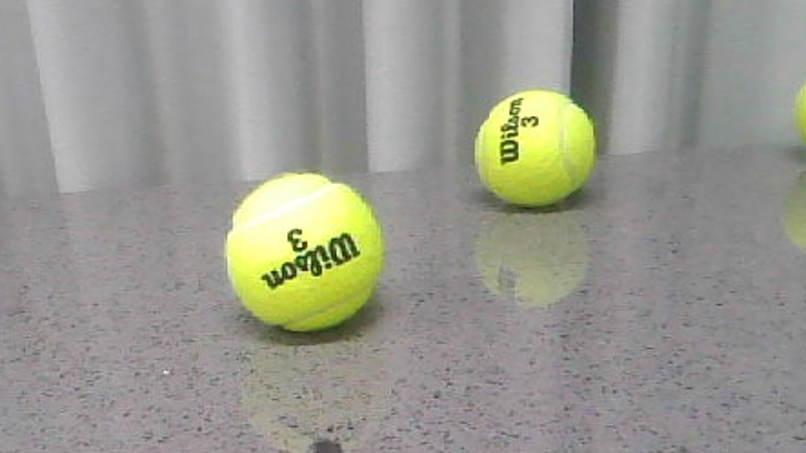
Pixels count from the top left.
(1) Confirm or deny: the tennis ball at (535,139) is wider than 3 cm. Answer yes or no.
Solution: yes
